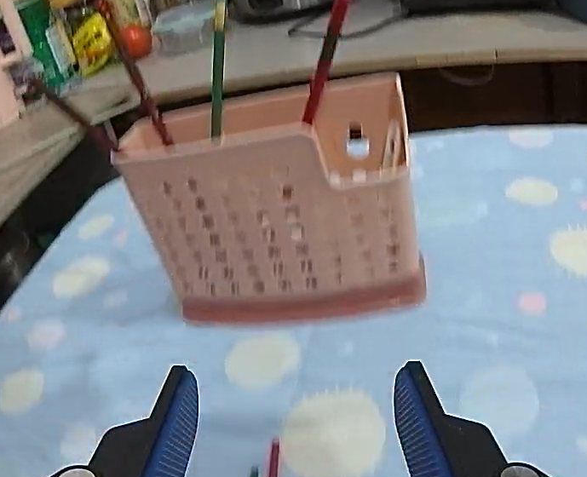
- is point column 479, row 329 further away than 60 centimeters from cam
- No.
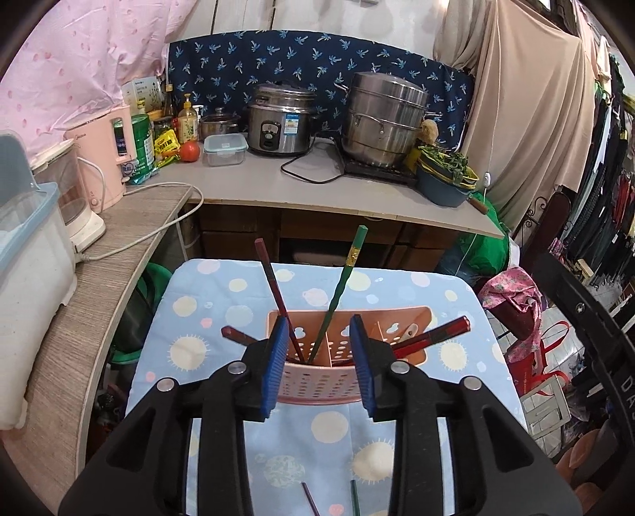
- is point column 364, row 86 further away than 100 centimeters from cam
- No.
